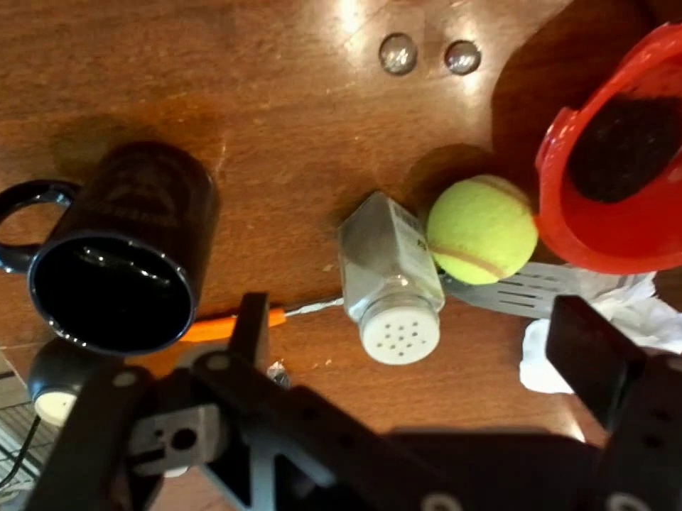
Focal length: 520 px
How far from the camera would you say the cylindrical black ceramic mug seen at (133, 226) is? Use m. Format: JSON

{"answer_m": 0.235}

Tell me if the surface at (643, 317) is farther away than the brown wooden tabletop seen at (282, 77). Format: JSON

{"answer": true}

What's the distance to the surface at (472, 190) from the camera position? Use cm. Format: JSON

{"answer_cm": 29.8}

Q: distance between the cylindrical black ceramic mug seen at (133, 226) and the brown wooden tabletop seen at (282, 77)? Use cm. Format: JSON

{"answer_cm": 11.8}

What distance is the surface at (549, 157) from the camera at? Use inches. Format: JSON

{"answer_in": 10.7}

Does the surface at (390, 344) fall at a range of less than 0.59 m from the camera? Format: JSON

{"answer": true}

